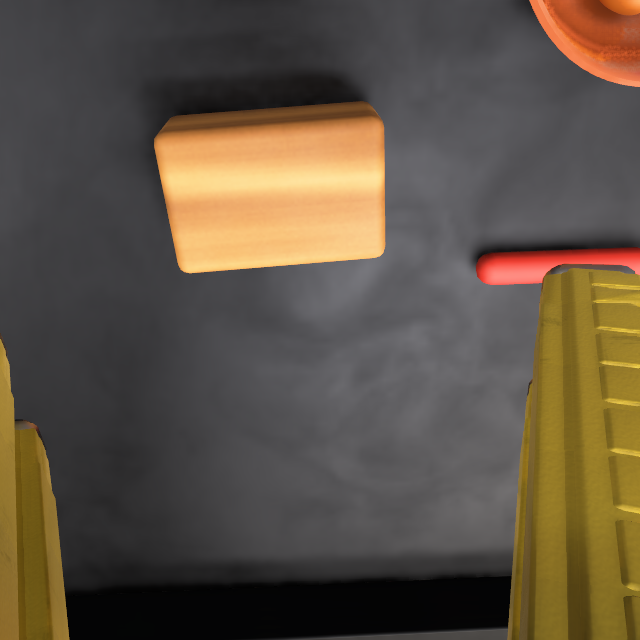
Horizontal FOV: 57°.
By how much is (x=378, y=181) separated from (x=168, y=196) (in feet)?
0.28

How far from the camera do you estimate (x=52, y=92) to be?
0.25 meters

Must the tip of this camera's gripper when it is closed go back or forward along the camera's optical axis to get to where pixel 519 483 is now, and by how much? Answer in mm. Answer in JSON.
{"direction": "back", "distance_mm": 19}

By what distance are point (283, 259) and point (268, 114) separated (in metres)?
0.06

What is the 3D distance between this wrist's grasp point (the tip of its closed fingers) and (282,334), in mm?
171

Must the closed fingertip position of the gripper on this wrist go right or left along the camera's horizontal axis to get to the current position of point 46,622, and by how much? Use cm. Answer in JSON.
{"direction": "left", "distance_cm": 3.6}

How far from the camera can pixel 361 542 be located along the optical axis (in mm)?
402

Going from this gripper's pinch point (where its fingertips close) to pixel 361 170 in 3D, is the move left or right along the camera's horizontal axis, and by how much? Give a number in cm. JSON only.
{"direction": "right", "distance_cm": 2.6}

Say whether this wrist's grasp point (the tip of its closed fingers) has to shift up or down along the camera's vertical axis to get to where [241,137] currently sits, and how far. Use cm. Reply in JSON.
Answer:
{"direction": "up", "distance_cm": 8.1}

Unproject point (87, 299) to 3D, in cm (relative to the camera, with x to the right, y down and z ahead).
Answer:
(-11.8, -1.0, 30.0)

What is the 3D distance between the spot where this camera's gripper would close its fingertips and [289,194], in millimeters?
111

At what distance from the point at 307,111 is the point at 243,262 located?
6.8 centimetres

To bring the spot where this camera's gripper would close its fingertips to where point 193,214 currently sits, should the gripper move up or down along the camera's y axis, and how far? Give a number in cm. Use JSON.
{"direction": "up", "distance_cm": 5.4}

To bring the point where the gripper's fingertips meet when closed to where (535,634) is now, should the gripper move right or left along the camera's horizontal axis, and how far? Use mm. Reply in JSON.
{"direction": "right", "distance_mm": 32}

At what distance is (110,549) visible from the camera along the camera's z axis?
391 millimetres

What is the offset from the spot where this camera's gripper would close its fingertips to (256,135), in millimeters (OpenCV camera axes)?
(-14, -82, 80)

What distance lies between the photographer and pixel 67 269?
291 mm

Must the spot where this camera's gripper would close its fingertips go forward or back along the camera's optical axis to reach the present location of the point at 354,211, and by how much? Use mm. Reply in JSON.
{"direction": "forward", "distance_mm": 97}

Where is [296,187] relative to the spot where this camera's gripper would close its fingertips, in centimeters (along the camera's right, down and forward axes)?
(0.0, -6.4, 9.1)

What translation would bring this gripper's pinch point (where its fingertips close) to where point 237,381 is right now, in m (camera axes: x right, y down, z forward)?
(-0.036, 0.023, 0.184)
